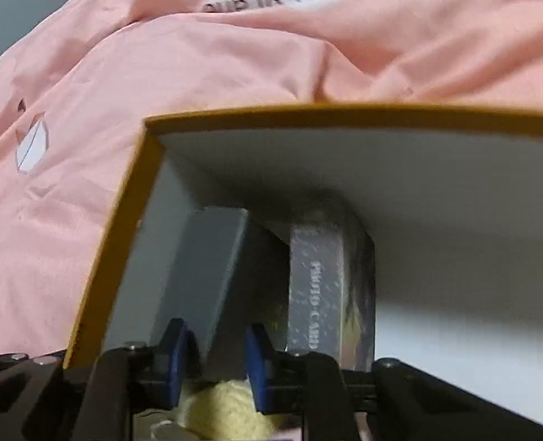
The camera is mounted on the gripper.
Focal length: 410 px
Estimate the distance that separates the grey case at (x=208, y=271) and the dark photo-card pack at (x=328, y=288). Answer in centimetres. Use a full sentence.
Between the grey case at (x=208, y=271) and the dark photo-card pack at (x=328, y=288), the distance is 4.9 centimeters.
Looking at this photo, is point (x=311, y=434) farther from the camera than the pink duvet at (x=225, y=54)? Write 1 for yes and 0 for no.
0
quick check: the grey case at (x=208, y=271) or point (x=508, y=64) closer to cam? Use a full sentence.
Of the grey case at (x=208, y=271) and point (x=508, y=64), the one in front from the camera's view is the grey case at (x=208, y=271).
